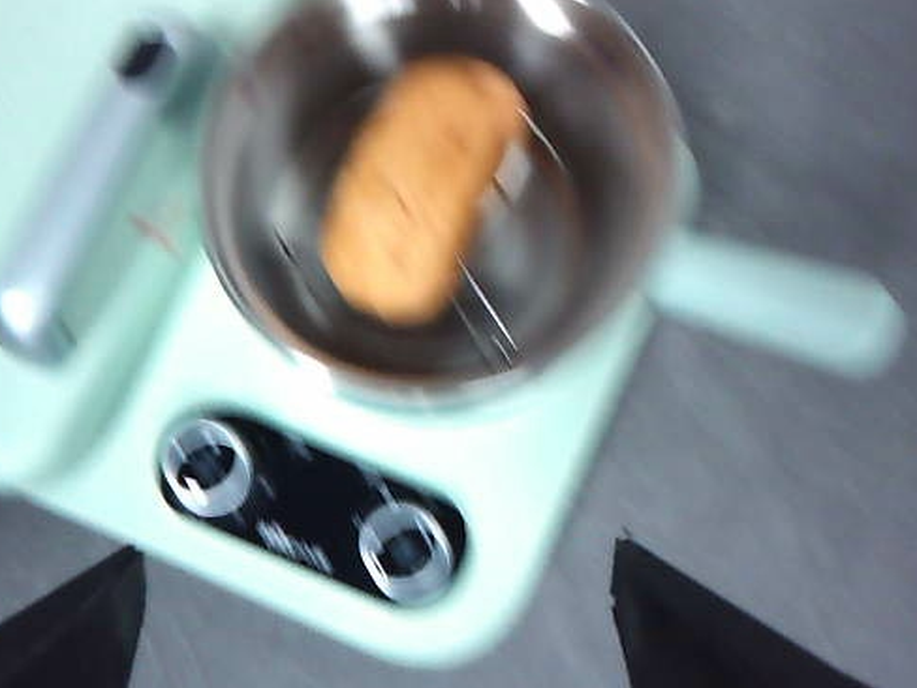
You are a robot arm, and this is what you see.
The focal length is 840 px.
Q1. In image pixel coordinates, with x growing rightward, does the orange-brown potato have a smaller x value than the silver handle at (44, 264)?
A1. no

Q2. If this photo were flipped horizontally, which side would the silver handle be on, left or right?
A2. right

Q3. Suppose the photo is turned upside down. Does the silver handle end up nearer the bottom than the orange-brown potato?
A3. no

